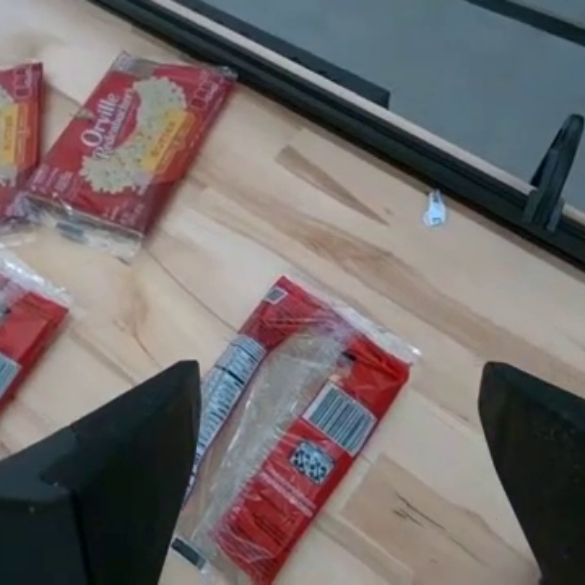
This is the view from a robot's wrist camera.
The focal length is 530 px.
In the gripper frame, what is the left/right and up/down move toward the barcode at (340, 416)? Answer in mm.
18 mm to the right; 121 mm down
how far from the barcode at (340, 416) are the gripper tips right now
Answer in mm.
213 mm
